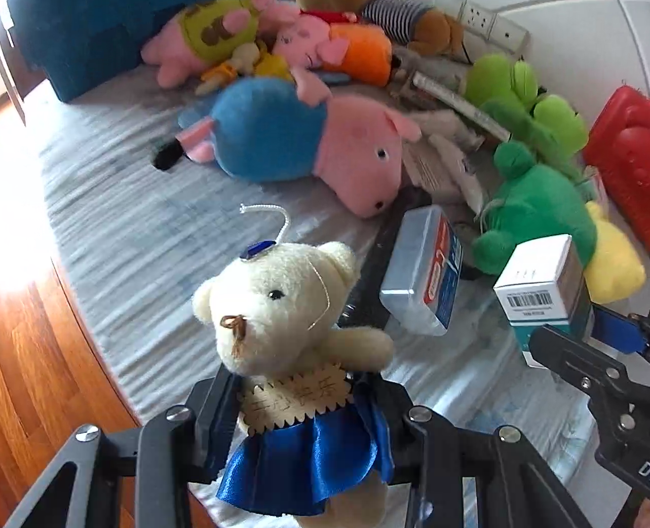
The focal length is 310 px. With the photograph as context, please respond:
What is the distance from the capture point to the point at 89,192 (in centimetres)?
26.4

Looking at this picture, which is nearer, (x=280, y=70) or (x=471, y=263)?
(x=471, y=263)

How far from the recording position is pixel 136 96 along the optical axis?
37.0cm

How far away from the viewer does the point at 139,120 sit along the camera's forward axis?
334 millimetres

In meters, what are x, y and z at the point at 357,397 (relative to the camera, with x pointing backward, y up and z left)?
(-0.093, -0.042, -0.011)

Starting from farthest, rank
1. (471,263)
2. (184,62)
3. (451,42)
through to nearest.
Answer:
(451,42) → (184,62) → (471,263)

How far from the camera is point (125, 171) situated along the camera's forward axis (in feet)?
0.934

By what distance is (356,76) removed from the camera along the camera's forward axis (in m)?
0.416

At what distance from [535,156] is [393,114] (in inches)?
9.29

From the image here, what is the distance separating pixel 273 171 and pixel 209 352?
157 millimetres

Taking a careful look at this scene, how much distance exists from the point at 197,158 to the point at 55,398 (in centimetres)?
107.7

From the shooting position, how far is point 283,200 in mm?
285

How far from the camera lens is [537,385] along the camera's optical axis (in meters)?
0.220

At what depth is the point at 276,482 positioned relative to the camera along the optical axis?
0.076 metres

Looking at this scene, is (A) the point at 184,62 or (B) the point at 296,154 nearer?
(B) the point at 296,154

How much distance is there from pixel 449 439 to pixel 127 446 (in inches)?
3.34

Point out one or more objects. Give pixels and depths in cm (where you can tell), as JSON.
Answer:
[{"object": "dark green frog plush", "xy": [535, 212], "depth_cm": 21.5}, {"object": "grey striped cloth", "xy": [135, 217], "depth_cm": 25.5}, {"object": "clear floss-pick box", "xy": [426, 270]}, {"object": "yellow plush", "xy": [611, 258]}, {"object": "blue-bodied pink pig plush", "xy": [297, 141], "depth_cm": 24.2}, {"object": "cream teddy bear", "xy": [284, 308], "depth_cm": 8.9}]

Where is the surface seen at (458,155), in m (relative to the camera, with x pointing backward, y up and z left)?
(-0.291, 0.113, -0.141)
